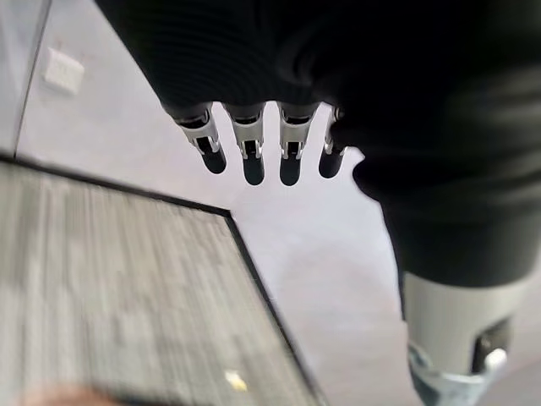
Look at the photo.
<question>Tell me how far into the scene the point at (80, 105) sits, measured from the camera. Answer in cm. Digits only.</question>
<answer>71.2</answer>
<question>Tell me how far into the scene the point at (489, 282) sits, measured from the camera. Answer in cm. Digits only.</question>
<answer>8.4</answer>
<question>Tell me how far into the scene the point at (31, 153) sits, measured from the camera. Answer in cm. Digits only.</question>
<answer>73.3</answer>
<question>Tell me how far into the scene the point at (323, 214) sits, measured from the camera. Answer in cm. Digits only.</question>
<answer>92.4</answer>
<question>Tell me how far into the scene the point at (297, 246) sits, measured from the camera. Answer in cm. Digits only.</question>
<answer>96.1</answer>
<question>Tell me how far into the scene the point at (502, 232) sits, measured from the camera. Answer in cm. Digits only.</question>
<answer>7.4</answer>
